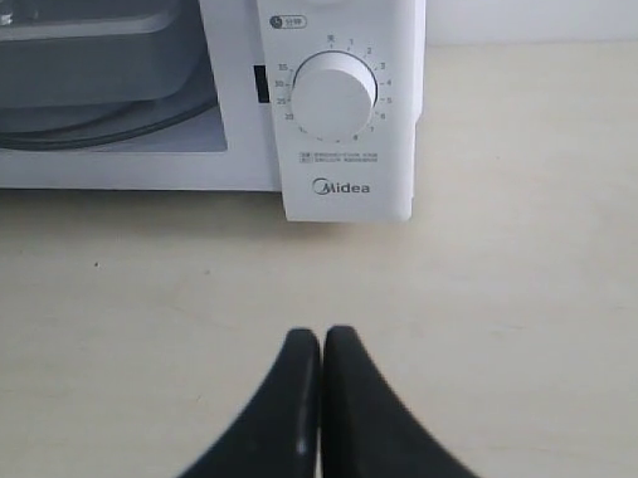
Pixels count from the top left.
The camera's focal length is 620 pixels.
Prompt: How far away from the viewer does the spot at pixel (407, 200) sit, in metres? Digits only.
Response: 0.383

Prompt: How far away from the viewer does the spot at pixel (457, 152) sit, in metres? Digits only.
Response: 0.487

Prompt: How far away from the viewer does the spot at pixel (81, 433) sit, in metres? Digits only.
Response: 0.317

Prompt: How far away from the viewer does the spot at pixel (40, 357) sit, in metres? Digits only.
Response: 0.357

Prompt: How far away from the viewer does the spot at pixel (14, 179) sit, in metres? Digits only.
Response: 0.457

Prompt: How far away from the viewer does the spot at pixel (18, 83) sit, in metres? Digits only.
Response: 0.460

